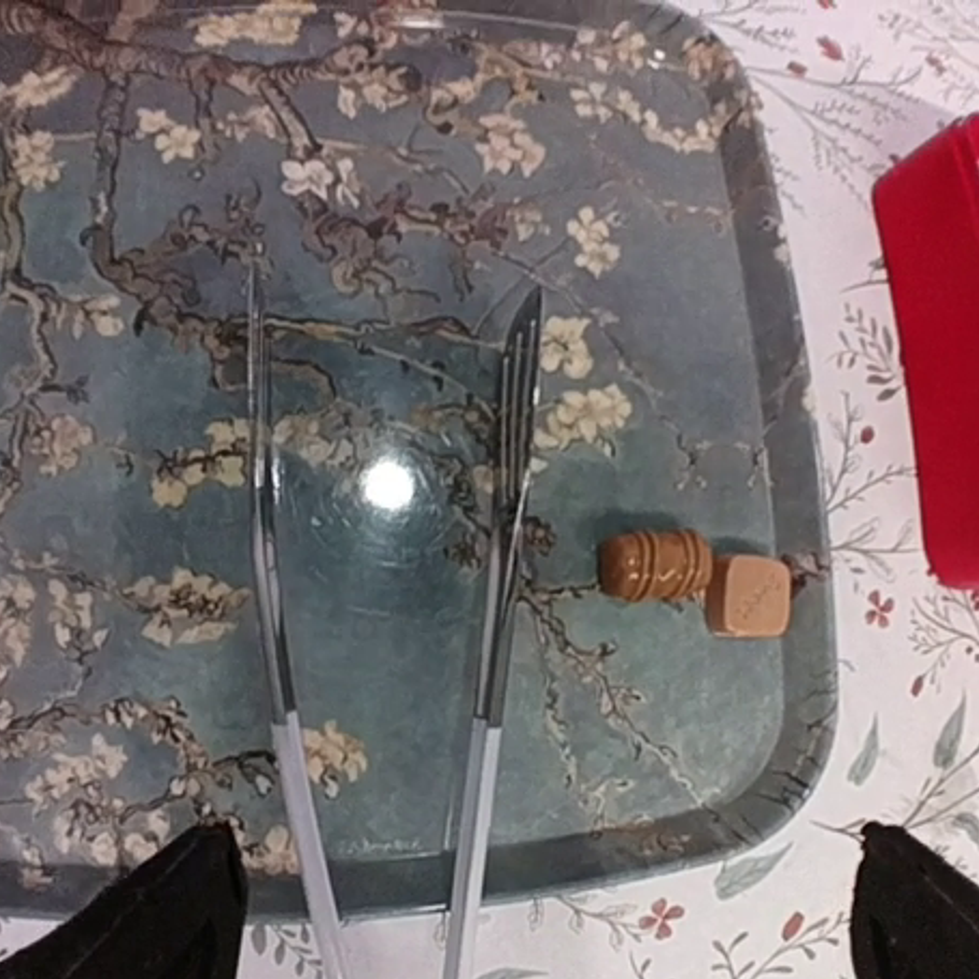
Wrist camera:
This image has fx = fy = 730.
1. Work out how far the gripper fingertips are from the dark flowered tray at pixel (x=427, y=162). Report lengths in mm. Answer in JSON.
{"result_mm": 207}
